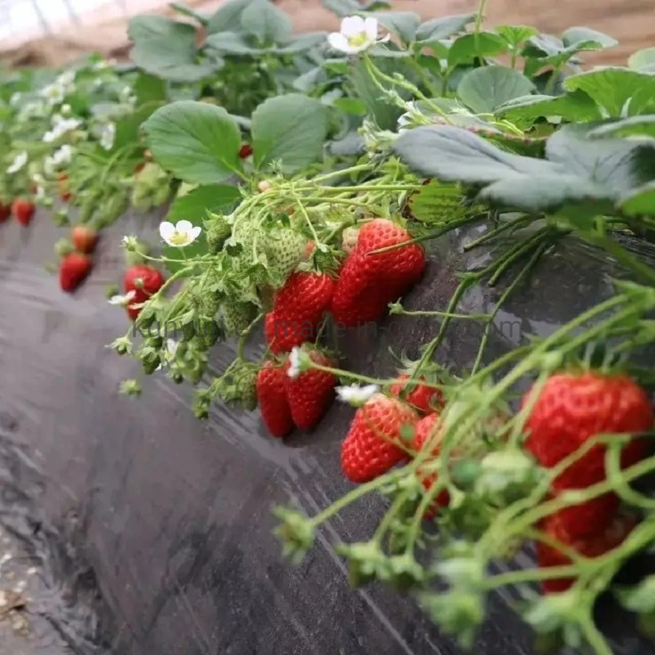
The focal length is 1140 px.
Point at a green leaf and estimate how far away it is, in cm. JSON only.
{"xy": [462, 156], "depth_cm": 42.1}
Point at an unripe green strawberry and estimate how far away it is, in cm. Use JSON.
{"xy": [285, 250], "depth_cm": 55.3}
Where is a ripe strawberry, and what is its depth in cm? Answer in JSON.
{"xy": [581, 422], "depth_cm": 39.2}
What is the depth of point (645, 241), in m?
0.49
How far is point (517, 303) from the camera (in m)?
0.50
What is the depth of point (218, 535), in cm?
65.2
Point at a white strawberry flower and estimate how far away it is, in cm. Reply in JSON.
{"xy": [355, 34], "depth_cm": 56.2}
